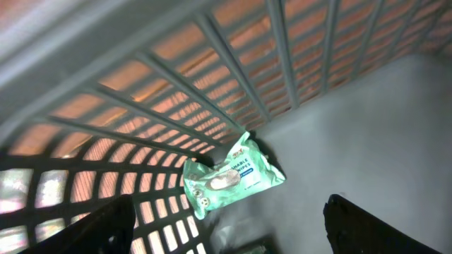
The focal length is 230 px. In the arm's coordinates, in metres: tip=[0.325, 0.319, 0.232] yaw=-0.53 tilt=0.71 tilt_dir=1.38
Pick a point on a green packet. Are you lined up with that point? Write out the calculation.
Green packet: at (219, 185)
Going straight down, the gripper lands at: (269, 187)
Offset right in the picture ≈ -0.059 m
Offset up in the picture ≈ 0.001 m
Picture right, in the arm's axes = (cos(yaw), sin(yaw)) = (cos(-0.53), sin(-0.53)) = (0.863, -0.506)
Picture up, in the arm's axes = (-sin(yaw), cos(yaw)) = (0.506, 0.863)
Move = offset right × picture right + offset up × picture up = -0.059 × (0.863, -0.506) + 0.001 × (0.506, 0.863) = (-0.050, 0.031) m
New position = tip + move = (0.325, 0.319) + (-0.050, 0.031) = (0.275, 0.350) m
Length of the move = √((-0.050)² + 0.031²) = 0.059 m
Lined up (within 0.02 m)? 0.059 ≥ 0.02, so no
